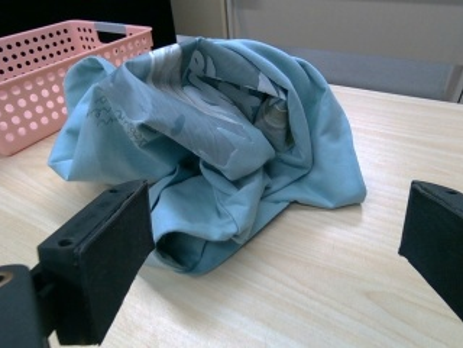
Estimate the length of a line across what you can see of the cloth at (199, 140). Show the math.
True size ~ 21.0 cm
Opposite edges: (106, 183), (328, 82)
Size in the image = sqrt((328 - 106)**2 + (183 - 82)**2) = 244 px
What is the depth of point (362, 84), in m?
2.107
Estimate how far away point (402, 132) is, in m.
0.383
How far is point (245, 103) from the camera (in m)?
0.320
